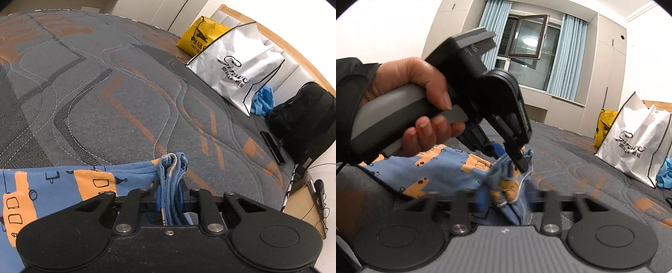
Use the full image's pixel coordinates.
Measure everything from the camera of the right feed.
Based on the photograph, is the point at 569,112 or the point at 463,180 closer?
the point at 463,180

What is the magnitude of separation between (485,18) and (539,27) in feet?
3.187

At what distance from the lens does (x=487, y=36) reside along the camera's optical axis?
14.6 centimetres

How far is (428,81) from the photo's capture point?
0.111m

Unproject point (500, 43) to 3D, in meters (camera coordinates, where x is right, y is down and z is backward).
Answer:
(-0.103, -1.783, -2.263)

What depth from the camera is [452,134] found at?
14.8 centimetres

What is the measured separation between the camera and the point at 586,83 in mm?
1802

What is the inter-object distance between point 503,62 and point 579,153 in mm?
2271

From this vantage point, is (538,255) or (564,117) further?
(564,117)

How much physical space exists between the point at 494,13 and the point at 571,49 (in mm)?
1400

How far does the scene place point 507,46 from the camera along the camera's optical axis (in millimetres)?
2289

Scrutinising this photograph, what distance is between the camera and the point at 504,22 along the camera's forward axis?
6.355 ft

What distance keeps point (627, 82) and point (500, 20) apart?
2158 millimetres

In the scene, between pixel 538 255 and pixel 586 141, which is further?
pixel 586 141

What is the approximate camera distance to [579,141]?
95.6cm

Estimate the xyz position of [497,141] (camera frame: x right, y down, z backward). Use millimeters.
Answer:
(-30, -16, -487)

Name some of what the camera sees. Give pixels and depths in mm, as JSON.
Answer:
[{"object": "pants", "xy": [437, 170], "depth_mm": 222}]

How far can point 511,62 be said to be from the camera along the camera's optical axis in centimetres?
241.2
